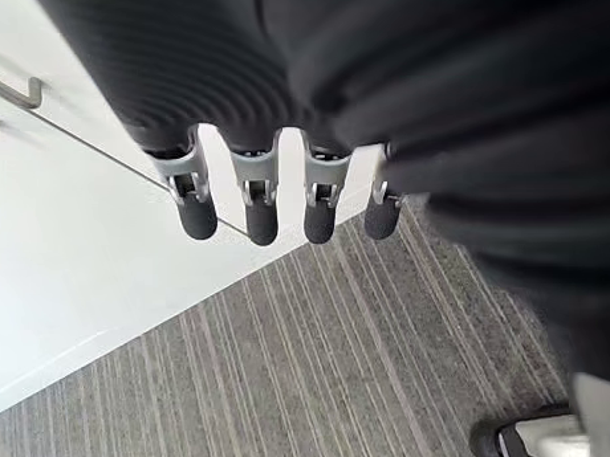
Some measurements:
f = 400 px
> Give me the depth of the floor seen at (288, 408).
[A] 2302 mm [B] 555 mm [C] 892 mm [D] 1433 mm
B
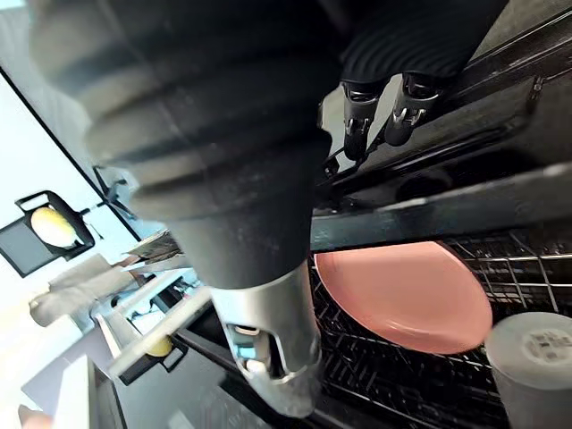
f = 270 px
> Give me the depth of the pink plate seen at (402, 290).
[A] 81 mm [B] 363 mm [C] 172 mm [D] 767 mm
B
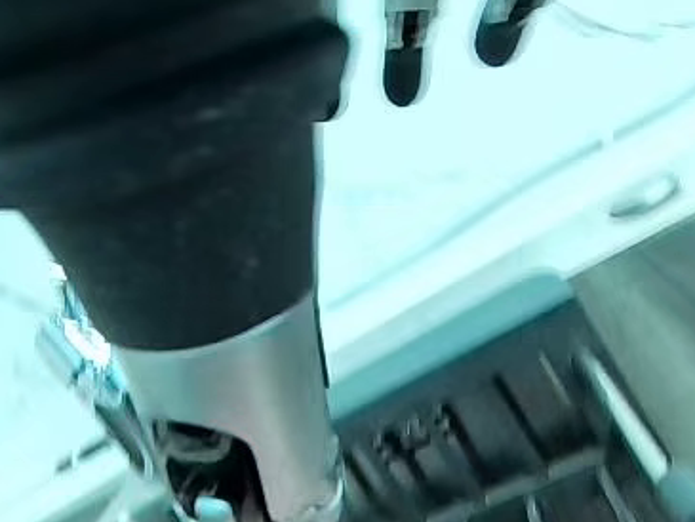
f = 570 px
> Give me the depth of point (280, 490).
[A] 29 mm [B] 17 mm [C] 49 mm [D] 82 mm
D
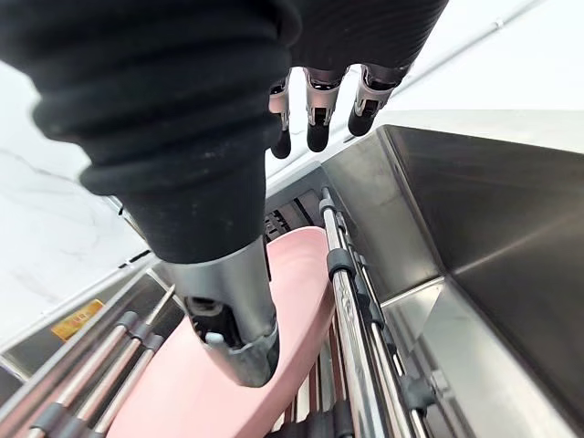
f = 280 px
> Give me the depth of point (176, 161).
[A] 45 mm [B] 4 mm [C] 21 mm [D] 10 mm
A
